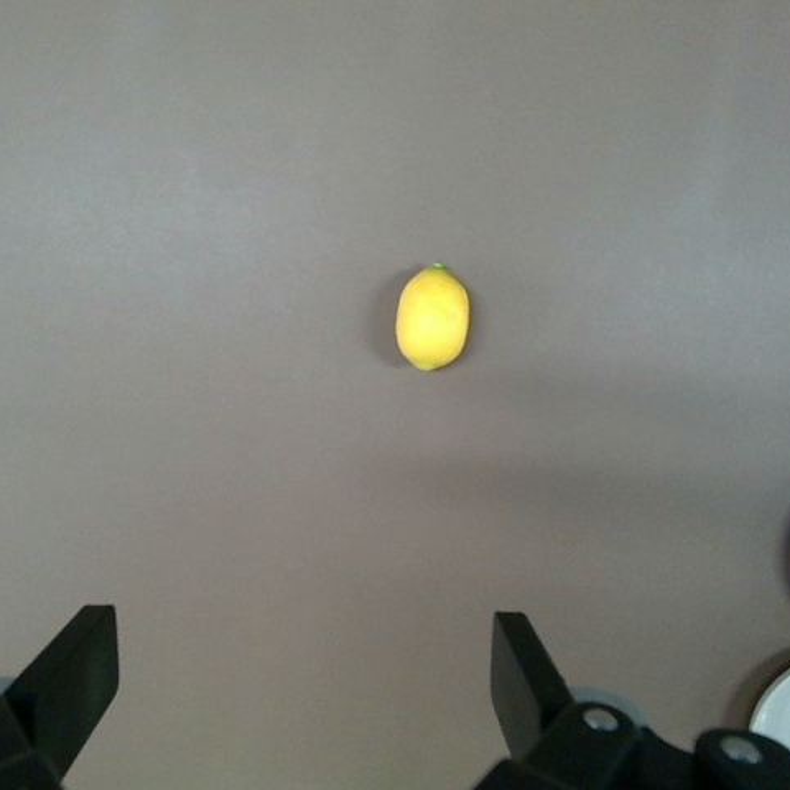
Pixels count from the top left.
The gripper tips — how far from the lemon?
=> 407 millimetres
